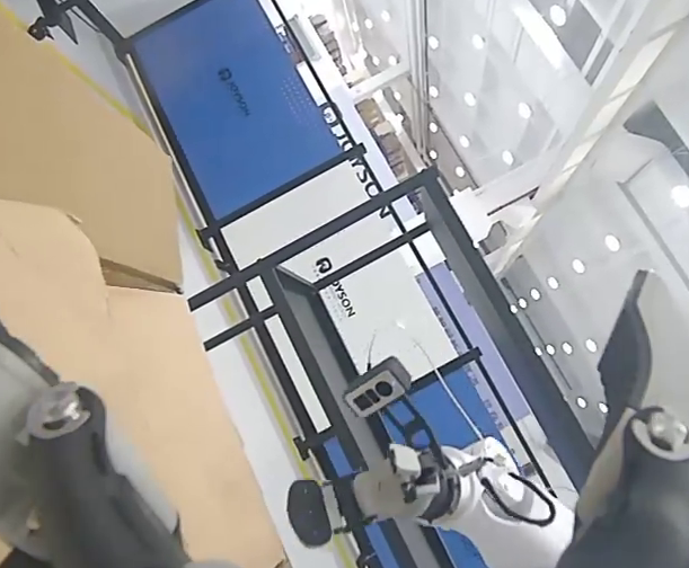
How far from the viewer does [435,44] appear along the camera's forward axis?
6.29 m

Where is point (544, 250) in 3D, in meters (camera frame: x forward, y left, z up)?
(6.729, -2.535, 0.420)

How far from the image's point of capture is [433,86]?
21.744 feet

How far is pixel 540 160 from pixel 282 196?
4312mm

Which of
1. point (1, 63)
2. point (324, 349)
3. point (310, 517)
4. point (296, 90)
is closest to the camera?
point (1, 63)

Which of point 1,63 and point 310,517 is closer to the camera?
point 1,63

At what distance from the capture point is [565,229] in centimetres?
656.1

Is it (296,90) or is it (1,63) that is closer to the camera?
(1,63)

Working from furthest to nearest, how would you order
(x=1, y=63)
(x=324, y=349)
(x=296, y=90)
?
(x=296, y=90) → (x=324, y=349) → (x=1, y=63)

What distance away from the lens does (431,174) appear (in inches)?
37.62

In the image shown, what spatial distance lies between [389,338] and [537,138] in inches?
176.12

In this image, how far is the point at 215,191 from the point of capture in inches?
133.19

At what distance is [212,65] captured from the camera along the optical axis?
3.41 metres

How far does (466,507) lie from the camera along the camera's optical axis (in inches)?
21.59

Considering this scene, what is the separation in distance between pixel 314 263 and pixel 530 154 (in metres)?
4.36

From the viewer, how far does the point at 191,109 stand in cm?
342.4

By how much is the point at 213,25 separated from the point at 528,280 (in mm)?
4939

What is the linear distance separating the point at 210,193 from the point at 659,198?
498.2 cm

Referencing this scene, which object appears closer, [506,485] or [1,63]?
[1,63]

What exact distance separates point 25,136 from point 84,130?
6.0cm

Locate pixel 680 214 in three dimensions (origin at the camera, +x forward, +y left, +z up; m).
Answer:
(5.698, -3.720, 0.761)

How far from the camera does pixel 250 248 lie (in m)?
3.32

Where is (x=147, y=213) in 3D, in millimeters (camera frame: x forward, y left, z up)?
(421, 152, 54)
